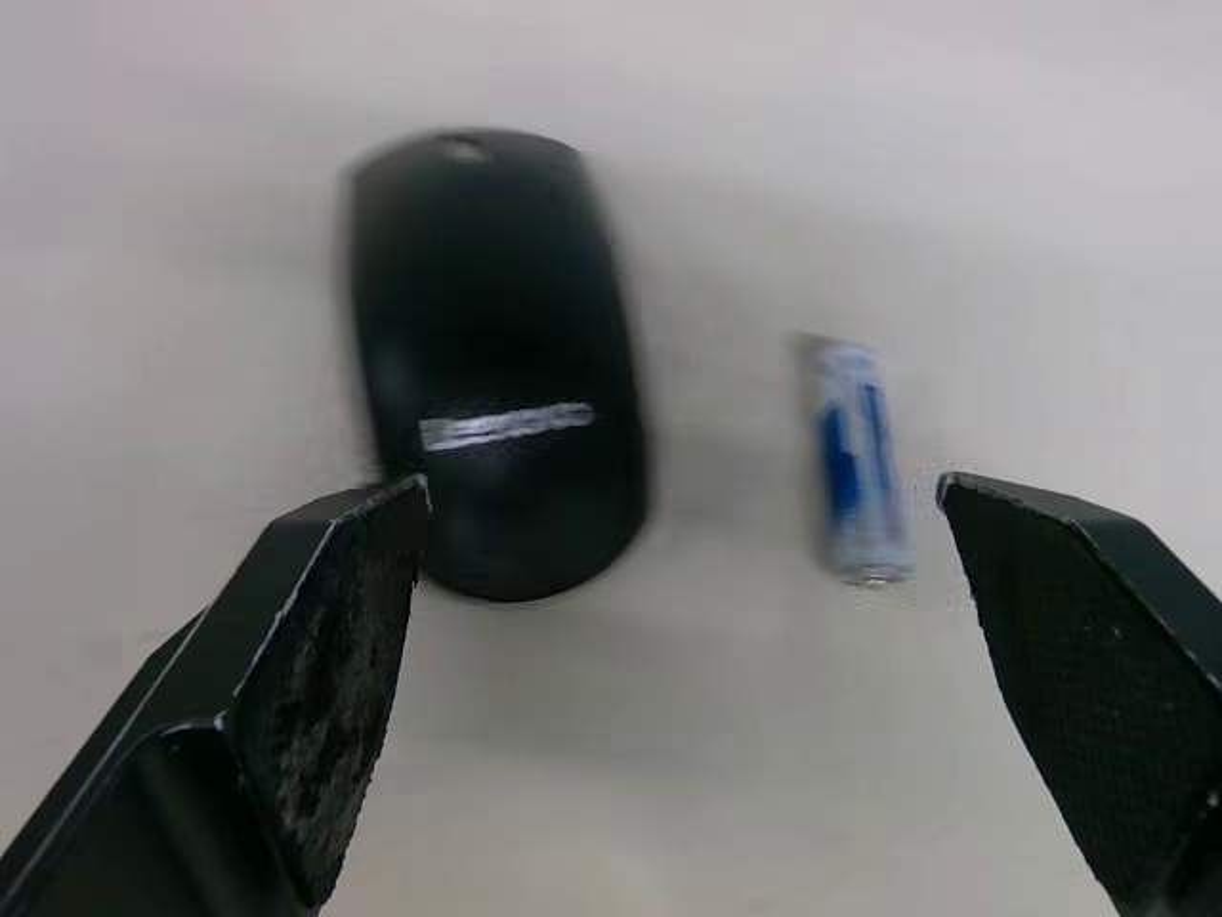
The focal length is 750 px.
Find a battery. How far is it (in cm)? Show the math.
Position in the image: (852, 461)
Edges: (818, 464), (890, 452)
Apparent span = √((890 − 818)² + (464 − 452)²) = 73 px
Physical span ≈ 1.6 cm
Distance from the camera = focal length × physical span ÷ apparent span = 750 × 1.6 ÷ 73 = 16.4 cm
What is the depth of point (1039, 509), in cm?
7.9
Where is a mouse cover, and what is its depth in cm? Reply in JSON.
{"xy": [497, 354], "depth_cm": 13.5}
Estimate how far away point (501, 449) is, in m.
0.131
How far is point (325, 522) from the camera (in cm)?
7.0
